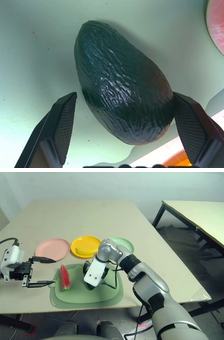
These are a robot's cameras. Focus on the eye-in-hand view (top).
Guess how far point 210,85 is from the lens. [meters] about 0.164 metres
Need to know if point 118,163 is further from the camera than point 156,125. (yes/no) yes
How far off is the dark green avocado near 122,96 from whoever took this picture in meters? about 0.097 metres
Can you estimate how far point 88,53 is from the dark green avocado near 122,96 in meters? about 0.034 metres
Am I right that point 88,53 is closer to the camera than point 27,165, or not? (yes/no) no
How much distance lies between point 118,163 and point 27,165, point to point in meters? about 0.123 metres
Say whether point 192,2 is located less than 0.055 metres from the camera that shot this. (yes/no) no
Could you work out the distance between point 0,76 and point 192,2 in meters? about 0.155 metres
